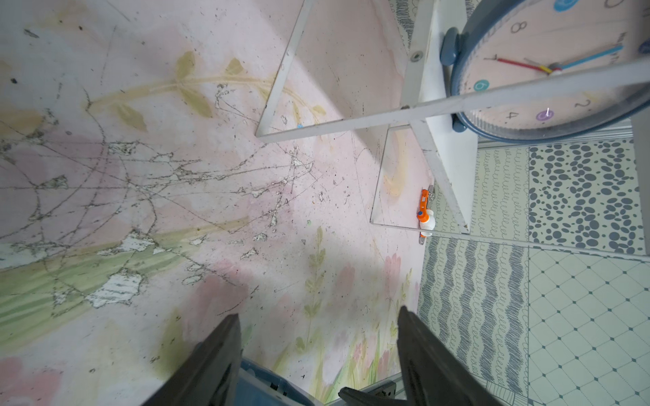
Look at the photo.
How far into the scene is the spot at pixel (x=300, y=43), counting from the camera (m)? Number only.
0.283
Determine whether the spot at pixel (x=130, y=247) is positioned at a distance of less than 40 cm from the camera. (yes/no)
Yes.
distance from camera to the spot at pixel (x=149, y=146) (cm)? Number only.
16.8
